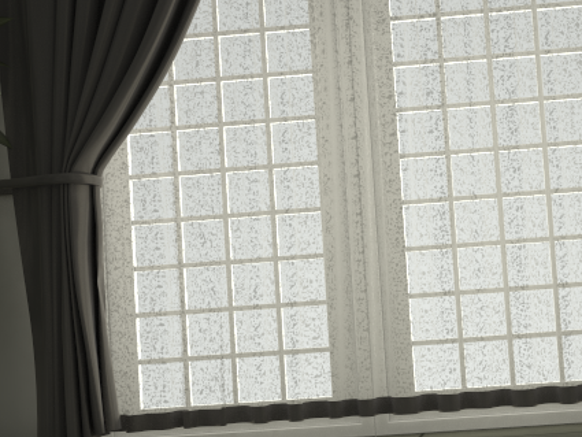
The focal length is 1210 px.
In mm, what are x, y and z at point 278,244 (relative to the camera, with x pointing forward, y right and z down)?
(4136, -40, 88)

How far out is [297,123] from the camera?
4.16 metres

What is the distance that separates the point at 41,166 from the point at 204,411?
967 mm

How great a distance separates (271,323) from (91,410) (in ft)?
2.11

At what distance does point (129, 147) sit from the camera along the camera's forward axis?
13.8 ft

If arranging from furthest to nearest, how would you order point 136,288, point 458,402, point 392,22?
point 392,22 > point 136,288 > point 458,402

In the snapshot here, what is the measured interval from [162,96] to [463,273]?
3.96 feet

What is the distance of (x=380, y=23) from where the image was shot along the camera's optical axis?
407 cm

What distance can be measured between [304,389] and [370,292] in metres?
0.40

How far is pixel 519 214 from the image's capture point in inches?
154

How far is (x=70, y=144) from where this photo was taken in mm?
3976

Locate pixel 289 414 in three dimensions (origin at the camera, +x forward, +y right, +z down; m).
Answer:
(4.01, 0.00, 0.65)

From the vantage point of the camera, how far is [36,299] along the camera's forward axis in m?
4.14

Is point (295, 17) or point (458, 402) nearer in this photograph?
point (458, 402)

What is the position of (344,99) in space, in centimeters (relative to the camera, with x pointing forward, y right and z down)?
(410, 18, -40)

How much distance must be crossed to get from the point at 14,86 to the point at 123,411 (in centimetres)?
115

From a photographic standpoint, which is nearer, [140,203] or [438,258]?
[438,258]

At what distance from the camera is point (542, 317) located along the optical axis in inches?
156

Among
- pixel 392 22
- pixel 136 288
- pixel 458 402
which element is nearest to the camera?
pixel 458 402

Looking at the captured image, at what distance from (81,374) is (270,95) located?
112 centimetres

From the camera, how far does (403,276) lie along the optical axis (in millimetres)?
3966

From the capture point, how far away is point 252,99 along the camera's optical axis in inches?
162

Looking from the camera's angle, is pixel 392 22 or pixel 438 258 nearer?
pixel 438 258
